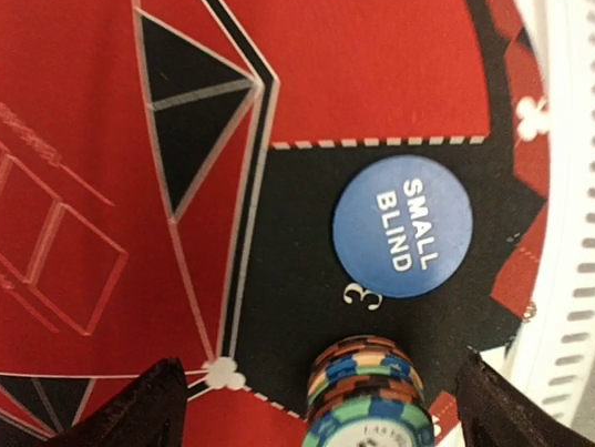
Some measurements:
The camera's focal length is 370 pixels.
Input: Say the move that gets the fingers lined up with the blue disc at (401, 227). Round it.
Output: Right: 3cm; up: 2cm
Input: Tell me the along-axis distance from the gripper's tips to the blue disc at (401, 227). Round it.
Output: Approx. 4cm
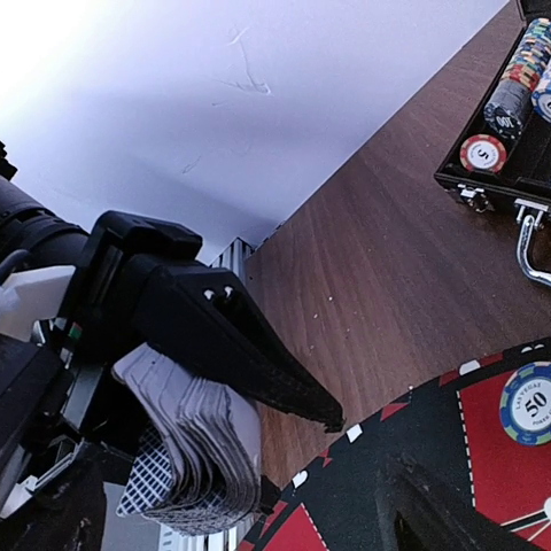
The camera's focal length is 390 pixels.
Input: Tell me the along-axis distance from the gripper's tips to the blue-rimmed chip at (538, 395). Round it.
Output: Approx. 4cm
